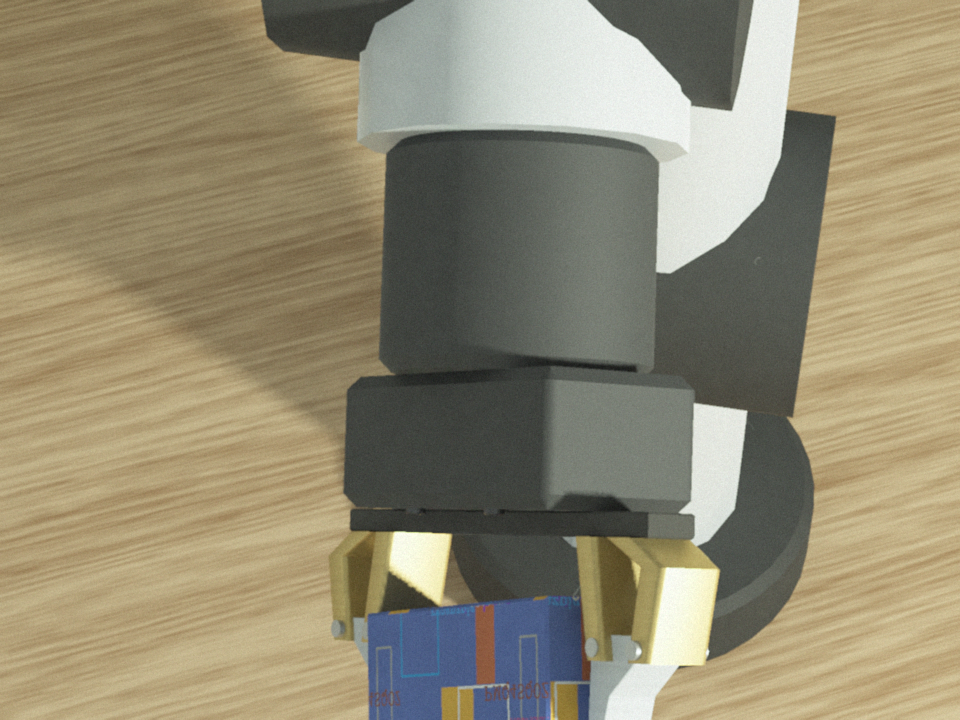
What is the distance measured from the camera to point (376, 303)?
1244 mm

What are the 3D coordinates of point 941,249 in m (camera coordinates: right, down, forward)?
(0.196, -0.047, 1.267)

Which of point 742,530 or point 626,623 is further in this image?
point 742,530

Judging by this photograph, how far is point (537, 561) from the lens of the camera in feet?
3.658

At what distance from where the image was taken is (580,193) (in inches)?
27.83

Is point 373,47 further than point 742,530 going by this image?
No

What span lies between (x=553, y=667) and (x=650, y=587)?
0.037 meters

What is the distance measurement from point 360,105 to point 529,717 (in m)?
0.157

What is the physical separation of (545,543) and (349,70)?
0.994 ft

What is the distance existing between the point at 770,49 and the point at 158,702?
1.179 ft

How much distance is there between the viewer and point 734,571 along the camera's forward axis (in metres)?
1.113

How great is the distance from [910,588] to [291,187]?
0.325 m

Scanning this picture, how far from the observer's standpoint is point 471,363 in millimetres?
705

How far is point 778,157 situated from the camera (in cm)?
99.5

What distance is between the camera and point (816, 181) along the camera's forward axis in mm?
991

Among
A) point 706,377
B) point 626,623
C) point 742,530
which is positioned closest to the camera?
point 626,623

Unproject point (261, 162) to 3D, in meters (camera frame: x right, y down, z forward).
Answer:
(-0.095, -0.086, 1.297)

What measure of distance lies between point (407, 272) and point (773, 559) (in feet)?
1.413

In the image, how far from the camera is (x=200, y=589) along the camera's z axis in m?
1.148

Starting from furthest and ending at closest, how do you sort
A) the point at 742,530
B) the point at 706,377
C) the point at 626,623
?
the point at 742,530 > the point at 706,377 > the point at 626,623

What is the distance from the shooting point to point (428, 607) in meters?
0.770

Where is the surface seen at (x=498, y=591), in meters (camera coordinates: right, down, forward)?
(0.007, 0.087, 1.119)

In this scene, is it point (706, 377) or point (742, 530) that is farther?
point (742, 530)
